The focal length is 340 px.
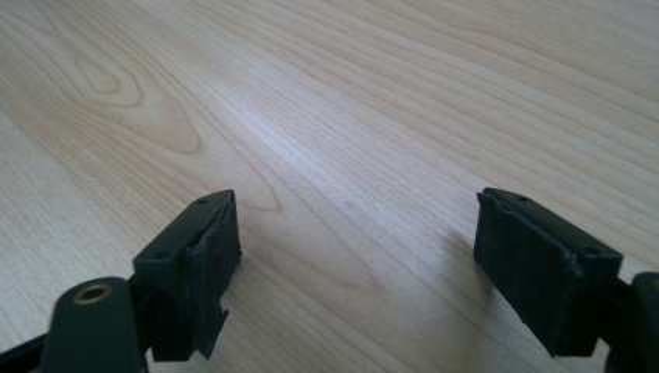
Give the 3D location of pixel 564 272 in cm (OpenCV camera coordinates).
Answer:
(4.3, 1.6, 6.2)

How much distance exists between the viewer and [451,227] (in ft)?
0.377

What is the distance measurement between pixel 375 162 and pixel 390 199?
0.016m

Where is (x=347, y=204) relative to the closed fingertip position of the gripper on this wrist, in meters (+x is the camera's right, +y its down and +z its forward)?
(-0.002, 0.000, 0.006)

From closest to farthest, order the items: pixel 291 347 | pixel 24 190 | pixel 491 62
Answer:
pixel 291 347 < pixel 24 190 < pixel 491 62

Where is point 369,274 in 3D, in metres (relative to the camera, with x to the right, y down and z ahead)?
(0.013, 0.028, 0.108)

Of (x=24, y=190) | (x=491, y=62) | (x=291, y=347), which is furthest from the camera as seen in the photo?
(x=491, y=62)

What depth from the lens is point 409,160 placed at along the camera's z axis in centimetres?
12.8

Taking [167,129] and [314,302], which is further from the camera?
[167,129]

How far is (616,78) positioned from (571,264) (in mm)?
138

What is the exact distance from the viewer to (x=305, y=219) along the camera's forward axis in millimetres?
116

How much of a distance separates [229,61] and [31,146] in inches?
3.26

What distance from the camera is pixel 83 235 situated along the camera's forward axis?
111 millimetres

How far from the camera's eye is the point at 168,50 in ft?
0.506

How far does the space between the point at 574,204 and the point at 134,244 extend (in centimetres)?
15.4

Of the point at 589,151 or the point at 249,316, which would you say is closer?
the point at 249,316

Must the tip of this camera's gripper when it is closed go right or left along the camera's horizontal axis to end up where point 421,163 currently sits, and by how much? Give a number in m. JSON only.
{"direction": "right", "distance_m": 0.026}

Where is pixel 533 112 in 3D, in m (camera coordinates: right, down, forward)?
(0.086, -0.031, 0.141)

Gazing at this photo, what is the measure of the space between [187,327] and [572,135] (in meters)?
0.153

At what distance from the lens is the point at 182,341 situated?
6.4 centimetres

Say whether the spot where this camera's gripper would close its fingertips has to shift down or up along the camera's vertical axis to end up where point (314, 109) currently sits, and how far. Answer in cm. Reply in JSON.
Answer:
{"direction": "up", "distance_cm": 3.8}

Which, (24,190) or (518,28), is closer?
(24,190)

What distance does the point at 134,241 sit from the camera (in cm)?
11.1

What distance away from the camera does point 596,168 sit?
129mm

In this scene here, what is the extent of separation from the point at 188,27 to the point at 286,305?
0.139 meters

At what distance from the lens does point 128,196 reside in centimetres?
11.9

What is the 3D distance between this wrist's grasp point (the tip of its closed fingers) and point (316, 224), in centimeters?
1.5
